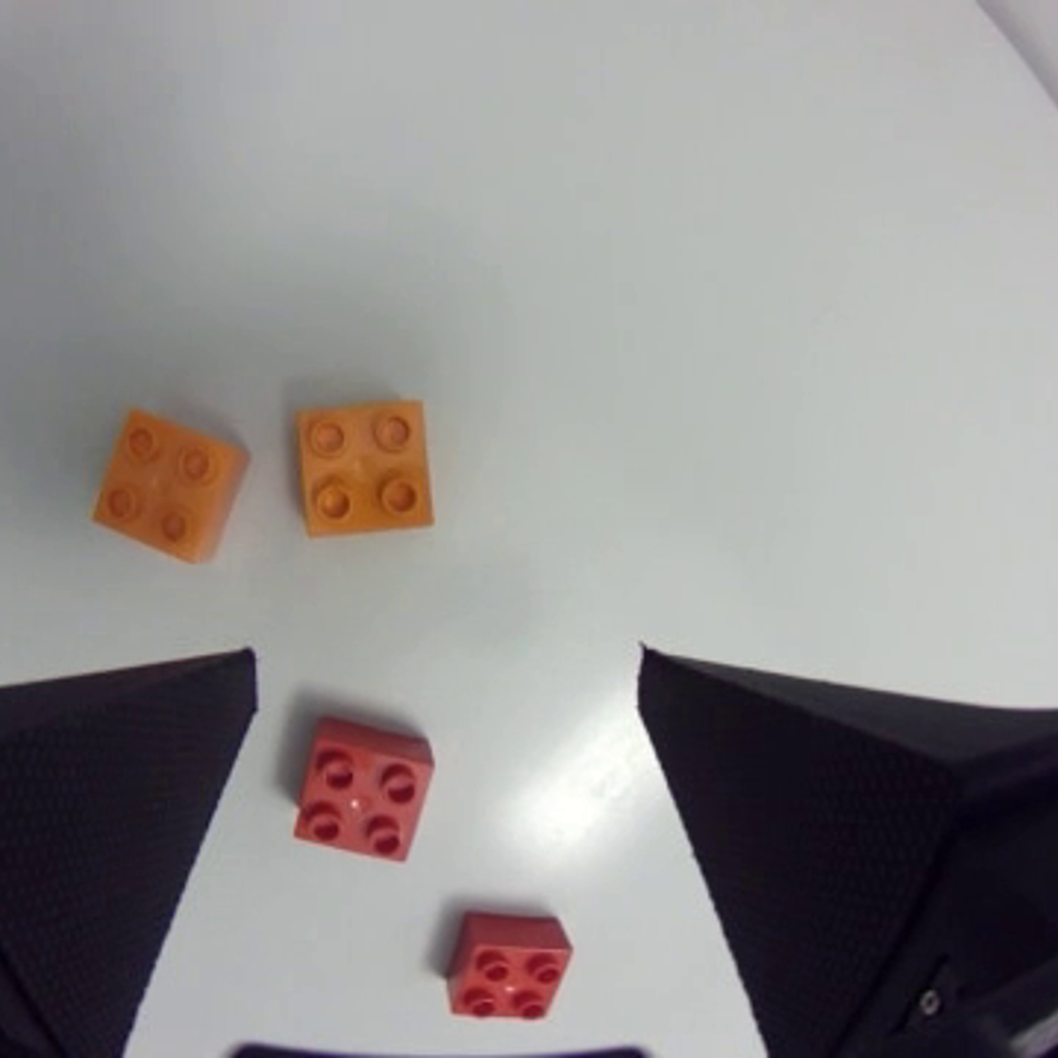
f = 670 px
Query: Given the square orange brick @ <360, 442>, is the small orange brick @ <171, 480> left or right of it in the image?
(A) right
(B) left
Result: B
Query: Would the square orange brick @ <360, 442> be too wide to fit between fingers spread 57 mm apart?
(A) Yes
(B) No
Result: B
